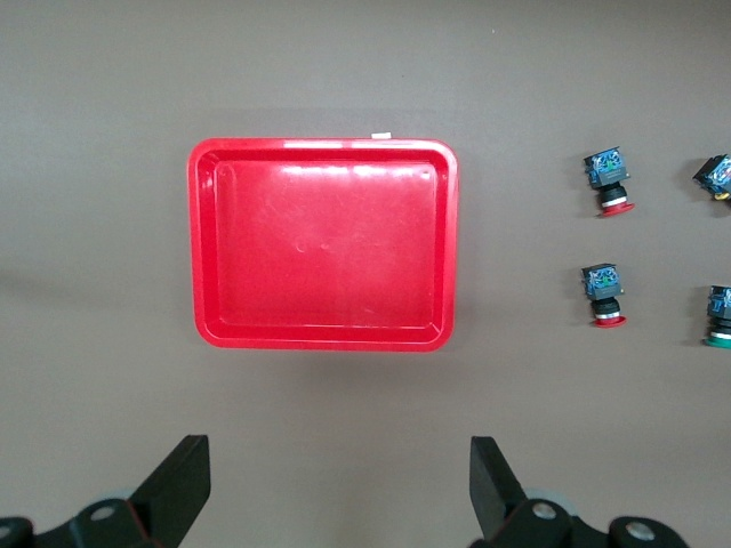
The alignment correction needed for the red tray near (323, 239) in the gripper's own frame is 49 millimetres left and 77 millimetres up.
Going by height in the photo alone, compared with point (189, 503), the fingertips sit higher.
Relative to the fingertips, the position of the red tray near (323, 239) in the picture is higher.
